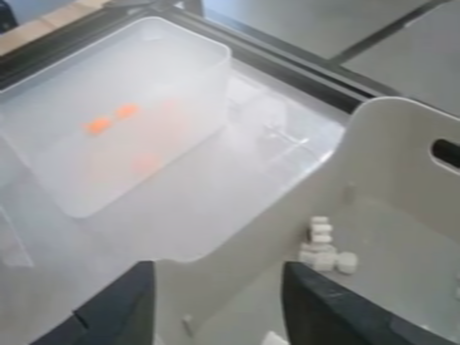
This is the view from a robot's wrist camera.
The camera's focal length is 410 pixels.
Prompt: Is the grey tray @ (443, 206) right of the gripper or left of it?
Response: right

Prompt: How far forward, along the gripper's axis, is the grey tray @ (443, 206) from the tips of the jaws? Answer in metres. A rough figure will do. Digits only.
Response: 0.14

